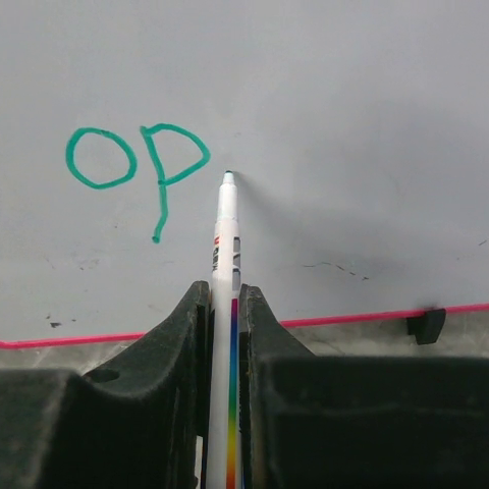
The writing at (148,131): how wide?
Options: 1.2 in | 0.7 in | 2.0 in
1.2 in
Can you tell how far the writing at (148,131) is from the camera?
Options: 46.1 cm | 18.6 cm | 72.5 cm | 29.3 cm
18.6 cm
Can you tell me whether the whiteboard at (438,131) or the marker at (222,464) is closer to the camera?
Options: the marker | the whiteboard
the marker
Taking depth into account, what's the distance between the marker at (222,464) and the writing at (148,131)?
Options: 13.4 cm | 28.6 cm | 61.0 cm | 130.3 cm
13.4 cm
